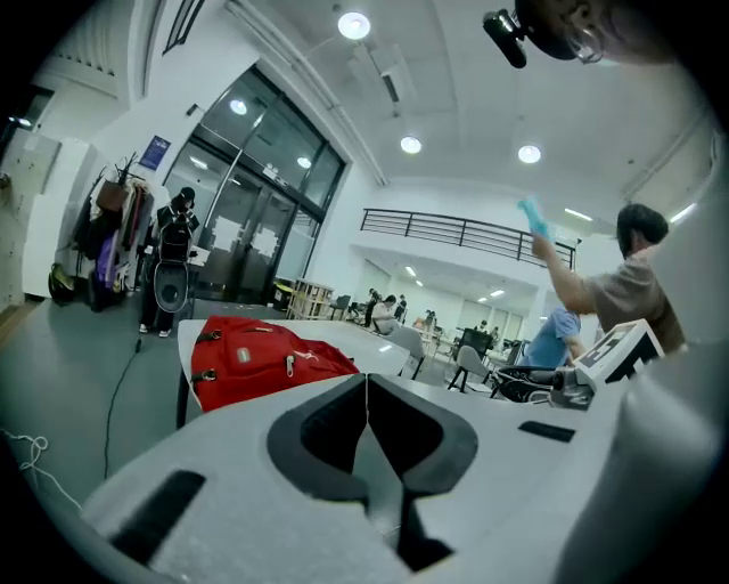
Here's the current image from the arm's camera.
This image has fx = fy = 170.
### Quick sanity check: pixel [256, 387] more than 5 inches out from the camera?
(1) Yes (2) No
1

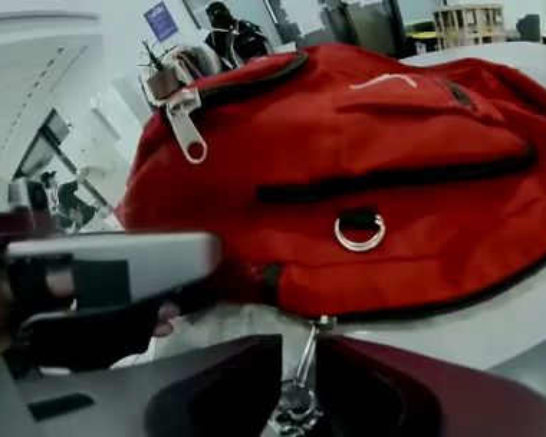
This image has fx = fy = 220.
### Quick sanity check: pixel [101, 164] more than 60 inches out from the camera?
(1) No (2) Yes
2

